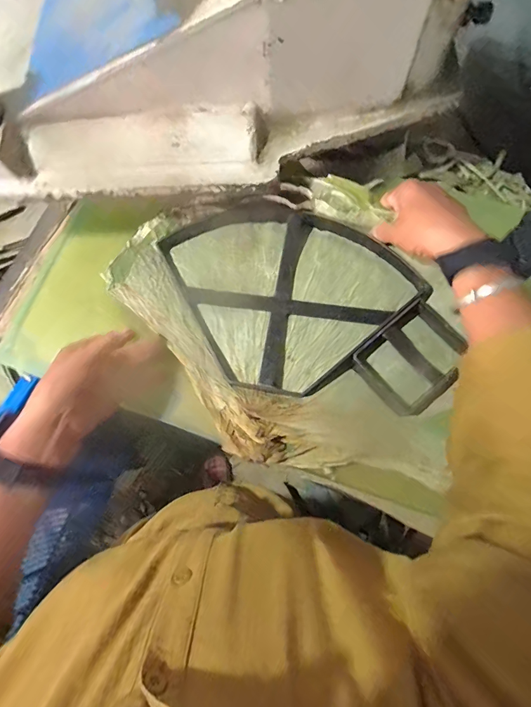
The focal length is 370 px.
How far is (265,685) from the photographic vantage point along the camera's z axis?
191 millimetres

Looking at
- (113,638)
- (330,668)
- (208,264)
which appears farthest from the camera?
(208,264)

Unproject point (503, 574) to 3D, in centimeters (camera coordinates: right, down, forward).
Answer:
(13.8, 12.8, 21.3)

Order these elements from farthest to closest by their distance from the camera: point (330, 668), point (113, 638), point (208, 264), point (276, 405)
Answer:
1. point (208, 264)
2. point (276, 405)
3. point (113, 638)
4. point (330, 668)

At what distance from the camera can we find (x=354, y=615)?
0.241 meters

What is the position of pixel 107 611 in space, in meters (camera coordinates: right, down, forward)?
(-0.108, 0.176, 0.252)

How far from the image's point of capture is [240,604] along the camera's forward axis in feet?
0.797

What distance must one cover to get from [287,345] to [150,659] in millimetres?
293

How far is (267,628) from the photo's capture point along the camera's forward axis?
0.740 feet

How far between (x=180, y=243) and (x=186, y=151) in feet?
0.362

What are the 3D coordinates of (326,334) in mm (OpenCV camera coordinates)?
(70, -22, 421)

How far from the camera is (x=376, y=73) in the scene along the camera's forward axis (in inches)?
14.66

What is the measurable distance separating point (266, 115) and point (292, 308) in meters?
0.209

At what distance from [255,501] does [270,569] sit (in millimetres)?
209

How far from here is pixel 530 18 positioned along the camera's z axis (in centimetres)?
79.5

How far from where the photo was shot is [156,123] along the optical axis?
1.284 feet

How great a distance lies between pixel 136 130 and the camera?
15.55 inches

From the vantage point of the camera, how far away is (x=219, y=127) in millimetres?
393

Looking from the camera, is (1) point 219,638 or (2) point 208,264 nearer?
(1) point 219,638

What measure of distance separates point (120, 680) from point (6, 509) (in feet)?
0.674

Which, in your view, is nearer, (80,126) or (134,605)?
(134,605)

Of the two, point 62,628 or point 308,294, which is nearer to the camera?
point 62,628

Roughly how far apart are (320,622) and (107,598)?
5.93 inches
